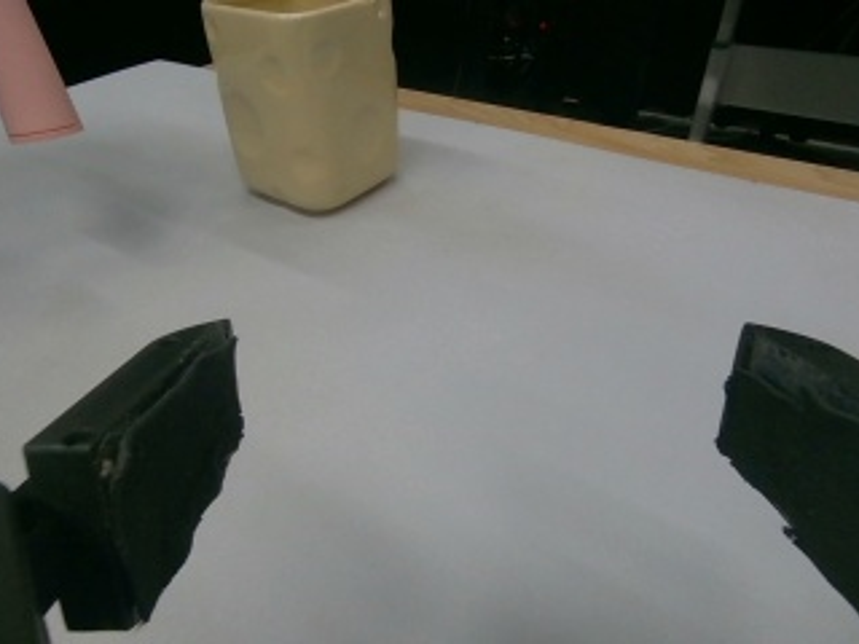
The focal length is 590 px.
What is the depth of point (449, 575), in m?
0.176
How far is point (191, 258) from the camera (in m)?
0.320
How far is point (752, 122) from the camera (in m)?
1.674
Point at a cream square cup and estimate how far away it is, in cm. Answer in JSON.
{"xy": [301, 49], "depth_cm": 28.8}
